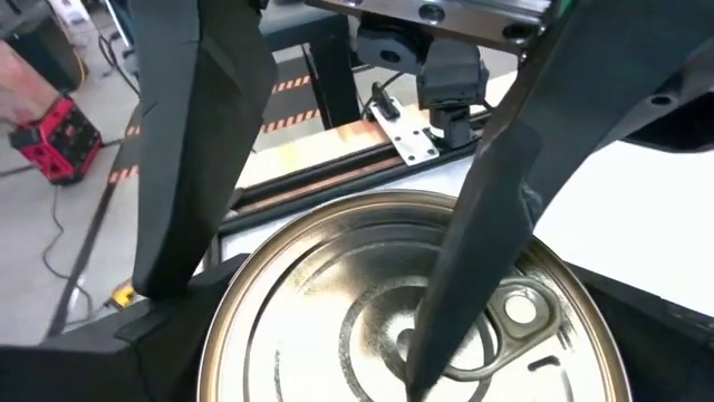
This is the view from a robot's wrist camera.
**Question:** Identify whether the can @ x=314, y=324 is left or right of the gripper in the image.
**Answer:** Left.

